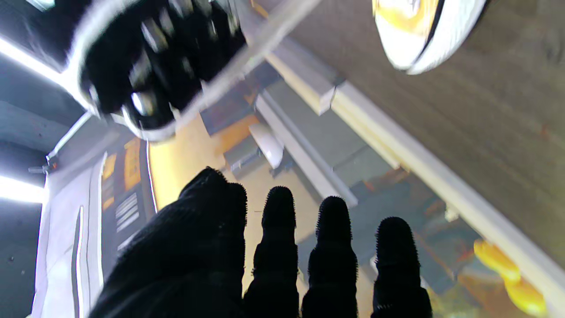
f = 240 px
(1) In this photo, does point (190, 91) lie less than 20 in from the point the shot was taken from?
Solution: yes
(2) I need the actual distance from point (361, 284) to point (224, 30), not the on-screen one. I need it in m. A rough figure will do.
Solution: 0.37 m
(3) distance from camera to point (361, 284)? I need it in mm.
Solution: 356 mm
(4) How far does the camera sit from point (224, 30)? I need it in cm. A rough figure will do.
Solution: 17 cm
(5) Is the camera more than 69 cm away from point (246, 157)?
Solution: no
